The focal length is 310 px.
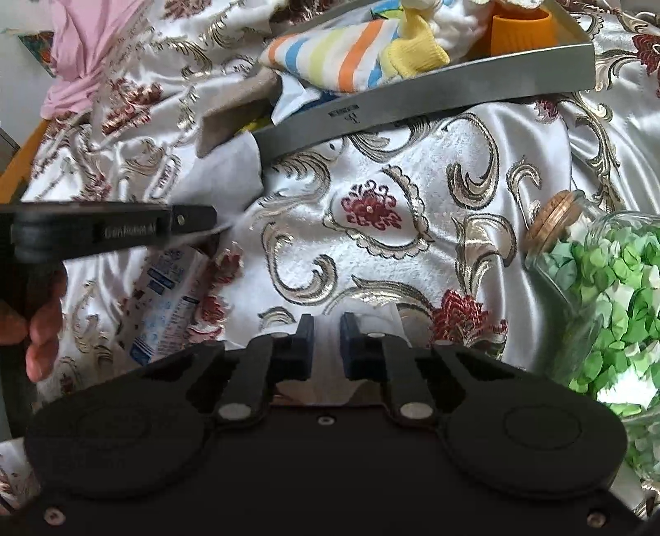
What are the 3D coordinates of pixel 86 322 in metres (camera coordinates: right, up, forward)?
(-0.292, -0.067, 0.285)

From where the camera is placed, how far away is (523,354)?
135mm

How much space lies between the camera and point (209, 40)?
0.37 meters

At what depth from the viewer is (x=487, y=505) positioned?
0.03 metres

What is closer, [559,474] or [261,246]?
[559,474]

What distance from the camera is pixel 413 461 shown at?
4.5 centimetres

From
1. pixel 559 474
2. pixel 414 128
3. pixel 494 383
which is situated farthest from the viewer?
pixel 414 128

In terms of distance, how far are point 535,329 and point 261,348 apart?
0.14 meters

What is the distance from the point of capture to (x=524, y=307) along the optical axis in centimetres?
13.9

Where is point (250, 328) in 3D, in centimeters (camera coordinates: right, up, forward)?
(-5.5, -4.2, 20.9)

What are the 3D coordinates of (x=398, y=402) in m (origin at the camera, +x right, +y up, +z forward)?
(0.015, -0.029, 0.062)

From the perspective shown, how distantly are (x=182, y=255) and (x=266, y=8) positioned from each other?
0.43m

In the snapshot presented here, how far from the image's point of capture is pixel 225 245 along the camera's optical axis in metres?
0.25

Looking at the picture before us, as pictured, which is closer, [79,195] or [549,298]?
[549,298]

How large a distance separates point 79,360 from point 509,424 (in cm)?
39.8

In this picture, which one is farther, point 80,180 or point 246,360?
point 80,180

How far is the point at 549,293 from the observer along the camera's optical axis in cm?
13.5

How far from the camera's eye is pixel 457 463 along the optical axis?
0.04m

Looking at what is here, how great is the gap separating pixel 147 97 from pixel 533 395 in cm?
56.2

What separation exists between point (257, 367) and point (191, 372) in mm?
18

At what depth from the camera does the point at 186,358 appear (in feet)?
0.27

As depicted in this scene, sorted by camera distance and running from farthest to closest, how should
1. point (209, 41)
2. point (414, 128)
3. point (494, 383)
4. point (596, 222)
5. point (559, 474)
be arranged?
point (209, 41)
point (414, 128)
point (596, 222)
point (494, 383)
point (559, 474)

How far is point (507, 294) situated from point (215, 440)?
149 millimetres
